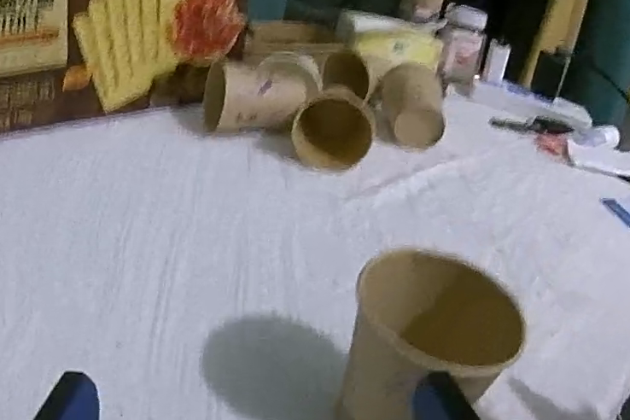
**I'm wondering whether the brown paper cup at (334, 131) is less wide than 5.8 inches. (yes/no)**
Yes

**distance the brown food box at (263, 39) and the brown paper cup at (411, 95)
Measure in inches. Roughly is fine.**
9 inches

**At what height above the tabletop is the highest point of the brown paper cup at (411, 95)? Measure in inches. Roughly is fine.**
3 inches

